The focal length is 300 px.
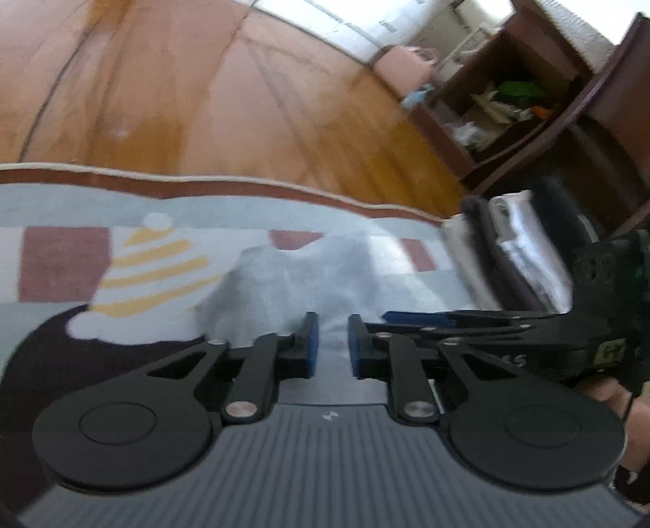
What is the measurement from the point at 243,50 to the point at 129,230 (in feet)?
1.659

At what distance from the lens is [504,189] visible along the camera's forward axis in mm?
758

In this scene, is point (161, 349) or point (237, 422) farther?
point (161, 349)

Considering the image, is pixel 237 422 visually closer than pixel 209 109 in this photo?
Yes

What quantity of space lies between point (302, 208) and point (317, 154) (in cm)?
14.2

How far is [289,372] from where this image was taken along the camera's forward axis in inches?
3.61

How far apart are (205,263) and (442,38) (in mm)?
1587

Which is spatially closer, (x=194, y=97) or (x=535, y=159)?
(x=194, y=97)

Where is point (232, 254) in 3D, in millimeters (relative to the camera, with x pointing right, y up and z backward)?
(-74, 0, -228)

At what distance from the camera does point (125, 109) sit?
0.236 meters

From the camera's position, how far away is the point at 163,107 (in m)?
0.274

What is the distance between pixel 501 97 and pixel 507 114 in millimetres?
122

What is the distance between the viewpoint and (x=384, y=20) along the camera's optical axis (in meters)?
1.033

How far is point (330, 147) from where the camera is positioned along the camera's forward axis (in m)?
0.454

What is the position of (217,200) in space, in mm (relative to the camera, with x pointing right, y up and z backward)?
(-96, 47, -249)

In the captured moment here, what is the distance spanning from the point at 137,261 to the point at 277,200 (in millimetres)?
156

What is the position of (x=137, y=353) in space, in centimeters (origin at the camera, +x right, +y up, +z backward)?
(-11.1, -5.8, -14.5)

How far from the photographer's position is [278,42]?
664 mm

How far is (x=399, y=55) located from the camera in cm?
112.5

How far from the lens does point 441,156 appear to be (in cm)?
94.6

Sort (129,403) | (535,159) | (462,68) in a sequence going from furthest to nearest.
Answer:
1. (462,68)
2. (535,159)
3. (129,403)

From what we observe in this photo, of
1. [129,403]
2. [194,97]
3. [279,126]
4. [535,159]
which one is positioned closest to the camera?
[129,403]

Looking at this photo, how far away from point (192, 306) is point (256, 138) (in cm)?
24.1
